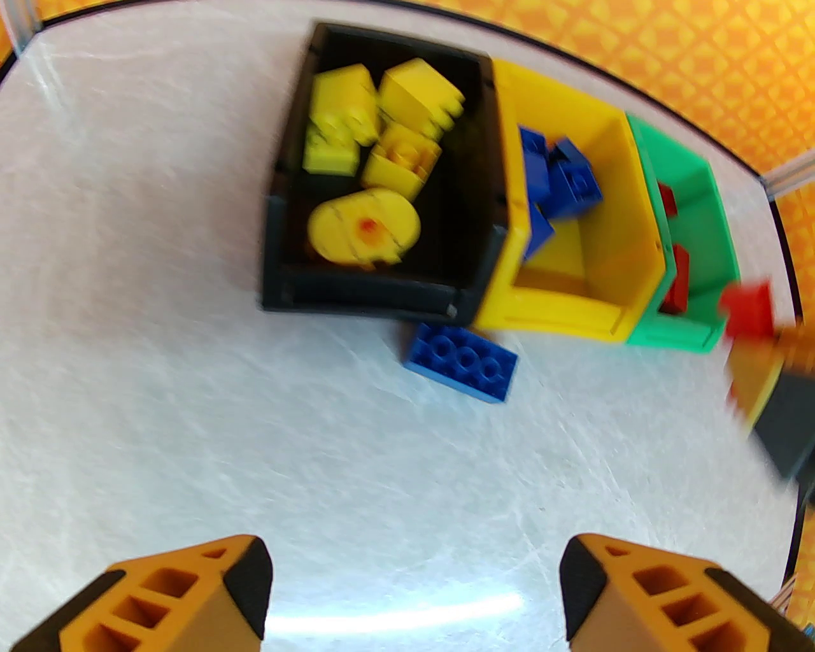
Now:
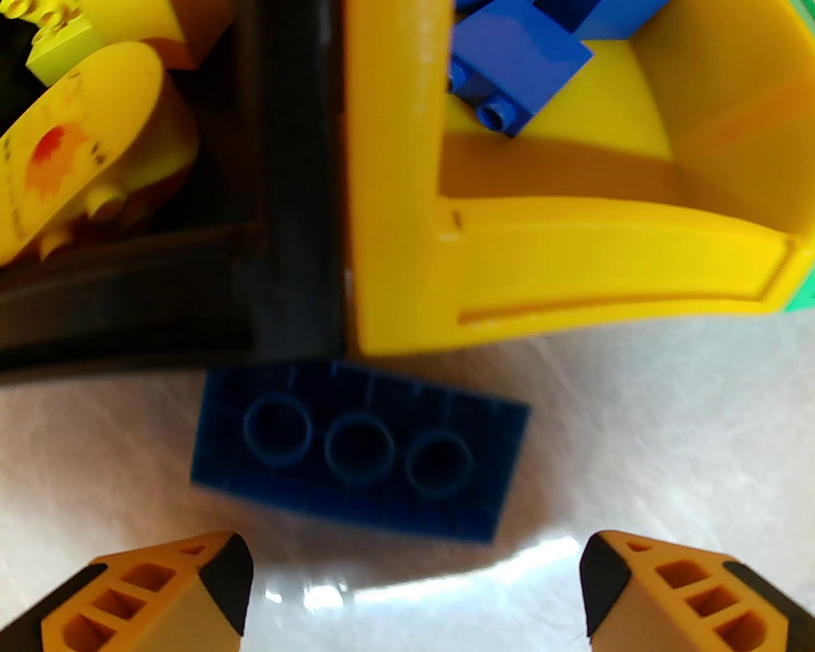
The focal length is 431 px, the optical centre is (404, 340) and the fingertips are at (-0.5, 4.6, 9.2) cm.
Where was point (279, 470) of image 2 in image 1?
[441, 362]
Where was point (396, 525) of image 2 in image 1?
[474, 388]
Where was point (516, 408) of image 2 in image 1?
[515, 355]
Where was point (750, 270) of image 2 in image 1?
[608, 320]
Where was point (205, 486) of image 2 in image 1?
[414, 364]
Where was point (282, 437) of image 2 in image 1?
[442, 351]
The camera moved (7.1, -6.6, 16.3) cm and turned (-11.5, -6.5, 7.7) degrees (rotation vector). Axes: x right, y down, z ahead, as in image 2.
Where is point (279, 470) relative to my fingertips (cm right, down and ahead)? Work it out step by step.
Same point in image 1: (441, 362)
Lens distortion: small
Corrected for the turn = (441, 362) rotated by (11.5, 6.5, -7.7) degrees = (488, 266)
Parallax in x = 488 - 279 = 209 px
Pixels from centre = 488 - 404 = 84 px
Depth = (focal length * move right - pixels from centre * move ahead) / parallax = (431 * 7.1 - 84 * 16.3) / 209 = (3060.1 - 1369.2) / 209 = 1690.9 / 209 = 8.1 cm
Right of the camera: about -2.5 cm
Down from the camera: about 2.6 cm
Offset = (right, down, depth) - fingertips = (-2.5, 2.6, 8.1) - (-0.5, 4.6, 9.2) = (-2.0, -2.0, -1.1) cm
If I closed now, would that point be between the fingertips? no
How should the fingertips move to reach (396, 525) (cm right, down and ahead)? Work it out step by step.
Same point in image 1: (474, 388)
Lens distortion: small
Corrected for the turn = (474, 388) rotated by (11.5, 6.5, -7.7) degrees = (525, 288)
Parallax in y = 288 - 525 = -237 px
Pixels from centre = 288 - 340 = -52 px
Depth = (focal length * move down - pixels from centre * move ahead) / parallax = (431 * (-6.6) - (-52) * 16.3) / (-237) = (-2844.6 - (-847.6)) / (-237) = -1997 / (-237) = 8.4 cm
Right of the camera: about -0.2 cm
Down from the camera: about 3.9 cm
Offset = (right, down, depth) - fingertips = (-0.2, 3.9, 8.4) - (-0.5, 4.6, 9.2) = (0.3, -0.7, -0.8) cm
If I closed now, would that point be between the fingertips? yes
